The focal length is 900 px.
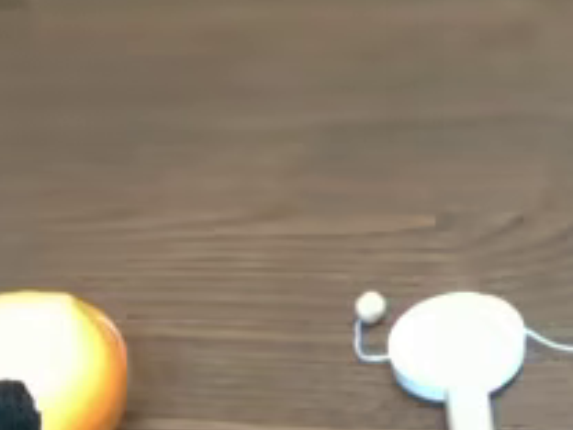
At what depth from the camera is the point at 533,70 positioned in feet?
1.616

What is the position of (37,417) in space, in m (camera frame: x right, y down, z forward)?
(-0.026, 0.021, 0.107)

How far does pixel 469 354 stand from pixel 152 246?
0.552 feet

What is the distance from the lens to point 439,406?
317mm

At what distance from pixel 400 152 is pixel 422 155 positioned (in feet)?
0.040

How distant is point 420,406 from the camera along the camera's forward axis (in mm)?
320

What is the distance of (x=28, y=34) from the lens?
65.7 cm

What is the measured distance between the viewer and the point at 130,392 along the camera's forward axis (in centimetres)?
35.7

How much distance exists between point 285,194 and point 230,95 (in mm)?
114

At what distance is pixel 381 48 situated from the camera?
1.801ft

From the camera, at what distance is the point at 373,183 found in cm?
43.5

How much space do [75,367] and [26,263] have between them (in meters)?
0.155

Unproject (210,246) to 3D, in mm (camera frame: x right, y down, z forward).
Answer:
(-31, 13, 421)

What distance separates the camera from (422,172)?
43.3cm

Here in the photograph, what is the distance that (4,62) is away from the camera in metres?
0.629

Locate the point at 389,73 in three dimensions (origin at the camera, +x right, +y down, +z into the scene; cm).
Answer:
(6.1, -8.3, 52.0)
